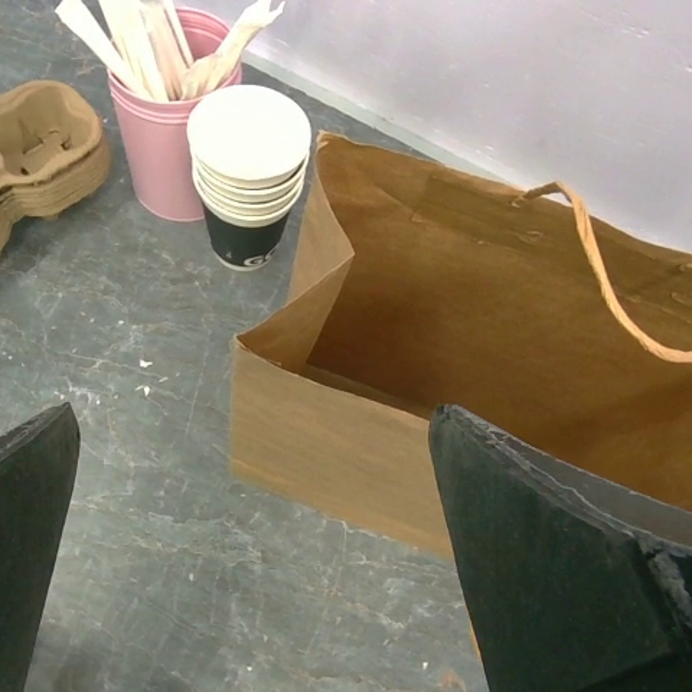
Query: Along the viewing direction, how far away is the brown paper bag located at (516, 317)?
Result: approx. 35.8cm
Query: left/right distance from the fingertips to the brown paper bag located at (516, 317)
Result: 15.0cm right
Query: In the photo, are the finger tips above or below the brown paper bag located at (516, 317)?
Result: below
